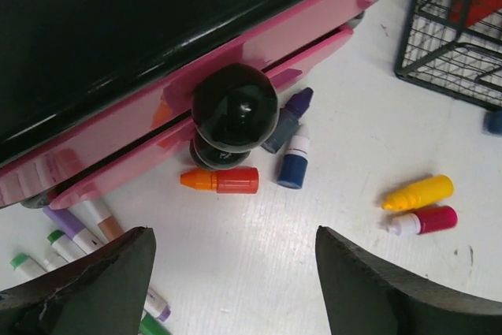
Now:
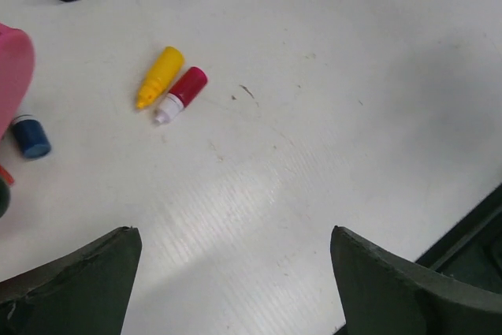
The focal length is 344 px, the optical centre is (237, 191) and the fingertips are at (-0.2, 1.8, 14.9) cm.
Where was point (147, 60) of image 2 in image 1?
[418, 172]
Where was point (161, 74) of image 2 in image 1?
[424, 195]
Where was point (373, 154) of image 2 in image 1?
out of view
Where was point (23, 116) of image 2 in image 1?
[300, 151]
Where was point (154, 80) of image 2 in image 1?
[413, 195]
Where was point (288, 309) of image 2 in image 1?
out of view
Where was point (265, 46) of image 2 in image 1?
out of view
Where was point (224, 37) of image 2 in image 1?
[491, 196]
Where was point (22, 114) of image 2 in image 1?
[301, 149]
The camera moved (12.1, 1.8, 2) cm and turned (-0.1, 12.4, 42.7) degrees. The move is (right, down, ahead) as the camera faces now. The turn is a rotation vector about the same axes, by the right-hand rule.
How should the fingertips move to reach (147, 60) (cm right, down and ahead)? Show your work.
Match in image 1: (418, 172)
Lens distortion: small
Without the rotation = (418, 172) rotated by (0.1, -12.4, -42.7) degrees = (283, 89)
Disparity in x = 283 - 147 = 136 px
Pixels from centre = 283 - 237 = 46 px
Depth = (focal length * move right - pixels from centre * move ahead) / disparity = (344 * 12.1 - 46 * 2) / 136 = (4162.4 - 92) / 136 = 4070.4 / 136 = 29.9 cm
Right of the camera = (x - centre x) * depth / focal length = (147 - 237) * 29.9 / 344 = -7.8 cm
Down from the camera = (y - centre y) * depth / focal length = (60 - 191) * 29.9 / 344 = -11.4 cm
Offset = (right, down, depth) - fingertips = (-7.8, -11.4, 29.9) - (-0.2, 1.8, 14.9) = (-7.6, -13.2, 15.0) cm
Between the fingers? no
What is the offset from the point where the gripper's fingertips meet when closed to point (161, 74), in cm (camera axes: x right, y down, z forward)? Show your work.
Match in image 1: (424, 195)
Lens distortion: small
Without the rotation = (424, 195) rotated by (0.1, -12.4, -42.7) degrees = (300, 102)
Disparity in x = 300 - 161 = 139 px
Pixels from centre = 300 - 237 = 63 px
Depth = (focal length * move right - pixels from centre * move ahead) / disparity = (344 * 12.1 - 63 * 2) / 139 = (4162.4 - 126) / 139 = 4036.4 / 139 = 29.0 cm
Right of the camera = (x - centre x) * depth / focal length = (161 - 237) * 29.0 / 344 = -6.4 cm
Down from the camera = (y - centre y) * depth / focal length = (74 - 191) * 29.0 / 344 = -9.9 cm
Offset = (right, down, depth) - fingertips = (-6.4, -9.9, 29.0) - (-0.2, 1.8, 14.9) = (-6.2, -11.7, 14.1) cm
Between the fingers? no
